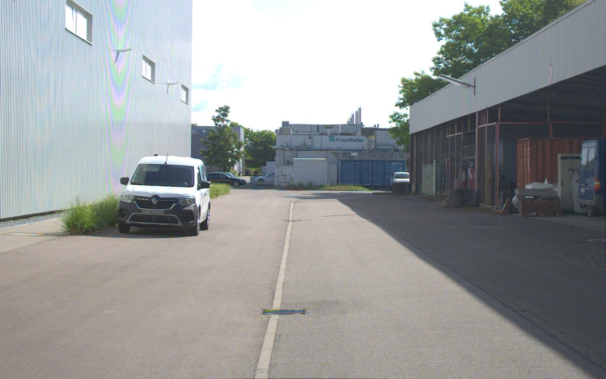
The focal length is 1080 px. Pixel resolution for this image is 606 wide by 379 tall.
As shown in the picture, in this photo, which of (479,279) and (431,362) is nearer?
(431,362)

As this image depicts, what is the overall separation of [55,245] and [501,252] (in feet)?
27.3

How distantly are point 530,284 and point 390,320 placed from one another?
360 cm

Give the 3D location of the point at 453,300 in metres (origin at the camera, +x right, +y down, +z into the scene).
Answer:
(1.79, 1.34, 12.76)

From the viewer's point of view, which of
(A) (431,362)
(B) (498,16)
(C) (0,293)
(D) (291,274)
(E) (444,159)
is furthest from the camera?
(B) (498,16)

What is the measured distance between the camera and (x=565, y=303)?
12.1m

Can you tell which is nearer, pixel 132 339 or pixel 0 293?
pixel 132 339

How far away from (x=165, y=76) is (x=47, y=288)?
1585 inches

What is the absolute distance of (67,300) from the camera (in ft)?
40.9

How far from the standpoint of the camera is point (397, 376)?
823 centimetres

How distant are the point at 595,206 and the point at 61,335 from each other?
2366cm

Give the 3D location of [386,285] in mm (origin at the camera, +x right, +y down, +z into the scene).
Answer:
(1162, 1339, 14655)

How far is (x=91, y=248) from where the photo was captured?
19821 millimetres

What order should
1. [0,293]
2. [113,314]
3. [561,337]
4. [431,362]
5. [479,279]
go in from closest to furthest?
1. [431,362]
2. [561,337]
3. [113,314]
4. [0,293]
5. [479,279]

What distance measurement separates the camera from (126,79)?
137 feet

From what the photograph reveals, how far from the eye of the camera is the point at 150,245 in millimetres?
21239

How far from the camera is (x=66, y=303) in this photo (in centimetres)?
1216

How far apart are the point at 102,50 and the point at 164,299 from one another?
2529 centimetres

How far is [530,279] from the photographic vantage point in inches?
582

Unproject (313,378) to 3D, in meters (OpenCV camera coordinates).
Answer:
(0.10, 1.46, 8.23)

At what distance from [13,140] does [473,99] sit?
25967 millimetres

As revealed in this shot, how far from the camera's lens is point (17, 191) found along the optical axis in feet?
86.5

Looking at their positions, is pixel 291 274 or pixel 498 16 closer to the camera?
pixel 291 274
